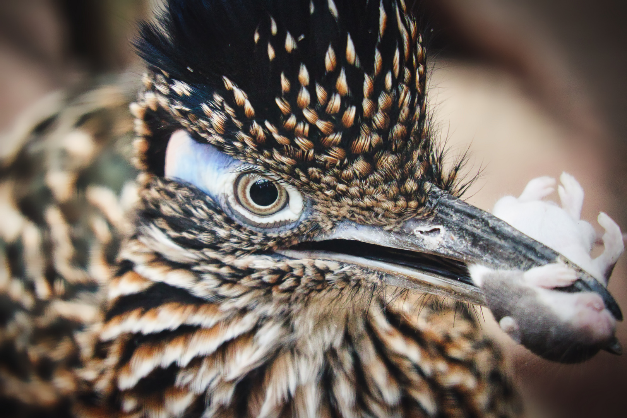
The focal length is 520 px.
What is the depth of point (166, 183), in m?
0.107
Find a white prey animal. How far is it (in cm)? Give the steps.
Location: (545, 279)
Edges: (547, 177), (550, 357)
Size in the image = sqrt((550 - 547)**2 + (357 - 177)**2) = 180 px
Actual size ~ 3.4 cm
Distance from the camera = focal length * actual size / size in the image = 520 * 3.4 / 180 = 9.8 cm
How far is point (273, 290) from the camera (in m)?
0.112
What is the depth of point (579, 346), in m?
0.094
